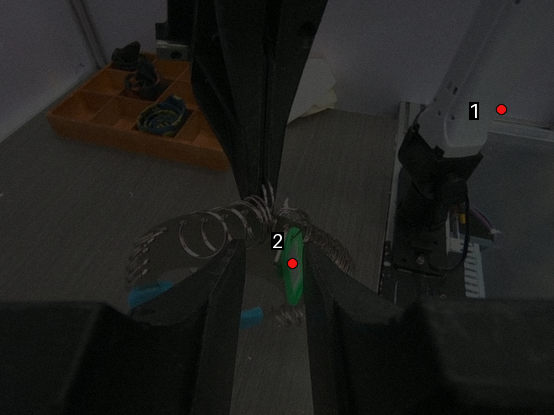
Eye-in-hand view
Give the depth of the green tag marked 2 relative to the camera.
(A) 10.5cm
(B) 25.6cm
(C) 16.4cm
(C)
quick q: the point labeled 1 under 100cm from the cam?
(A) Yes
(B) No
(A)
